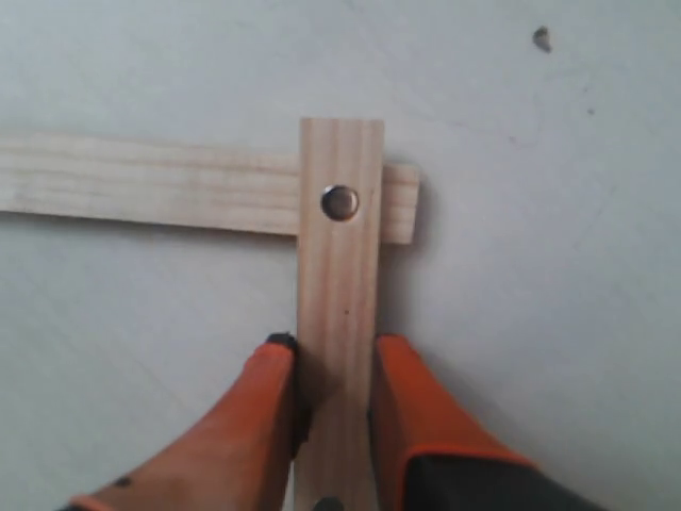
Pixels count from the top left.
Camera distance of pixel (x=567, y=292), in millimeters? 137 mm
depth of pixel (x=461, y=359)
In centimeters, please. 13.7 cm
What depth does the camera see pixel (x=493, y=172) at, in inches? 5.3 in
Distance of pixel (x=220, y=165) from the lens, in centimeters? 11.6 cm
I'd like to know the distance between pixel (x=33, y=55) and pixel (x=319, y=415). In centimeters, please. 10.9 cm
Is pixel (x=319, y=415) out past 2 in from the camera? yes
